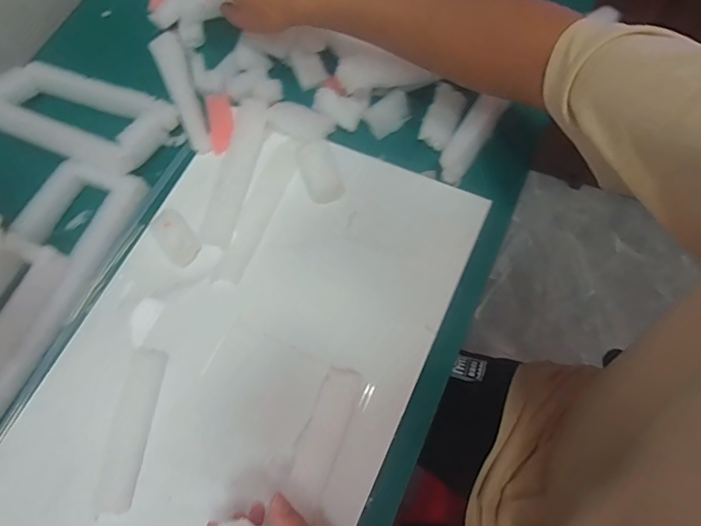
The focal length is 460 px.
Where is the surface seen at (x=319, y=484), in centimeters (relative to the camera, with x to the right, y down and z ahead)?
(-2.4, 17.1, 35.5)

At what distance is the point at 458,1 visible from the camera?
0.37 meters

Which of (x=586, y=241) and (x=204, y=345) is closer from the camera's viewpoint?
(x=204, y=345)

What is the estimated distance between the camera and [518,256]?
4.053 feet

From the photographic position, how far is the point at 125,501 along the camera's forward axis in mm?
359

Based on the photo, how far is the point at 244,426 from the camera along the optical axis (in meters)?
0.39

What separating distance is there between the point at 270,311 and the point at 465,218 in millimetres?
206

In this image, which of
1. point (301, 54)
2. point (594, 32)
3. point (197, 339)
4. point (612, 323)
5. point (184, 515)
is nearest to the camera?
point (594, 32)

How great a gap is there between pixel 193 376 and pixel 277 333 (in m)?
0.08

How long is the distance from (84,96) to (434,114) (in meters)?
0.39

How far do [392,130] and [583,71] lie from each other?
0.673ft

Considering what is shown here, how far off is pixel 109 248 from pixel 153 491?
0.746 feet

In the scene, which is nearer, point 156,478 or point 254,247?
point 156,478

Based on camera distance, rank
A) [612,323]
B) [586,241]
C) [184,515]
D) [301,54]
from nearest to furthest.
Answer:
1. [184,515]
2. [301,54]
3. [612,323]
4. [586,241]

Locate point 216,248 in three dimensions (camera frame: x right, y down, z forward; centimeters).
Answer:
(-13.0, -1.4, 43.7)

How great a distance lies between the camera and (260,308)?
0.42m

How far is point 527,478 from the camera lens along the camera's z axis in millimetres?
483

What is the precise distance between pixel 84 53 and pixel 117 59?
0.05m

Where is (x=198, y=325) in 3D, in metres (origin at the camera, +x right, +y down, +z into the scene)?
(-0.140, 0.057, 0.416)

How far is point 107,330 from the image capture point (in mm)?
404

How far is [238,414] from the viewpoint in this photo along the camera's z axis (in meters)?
0.39

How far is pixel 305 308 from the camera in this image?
0.42m

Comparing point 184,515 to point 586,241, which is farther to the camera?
point 586,241
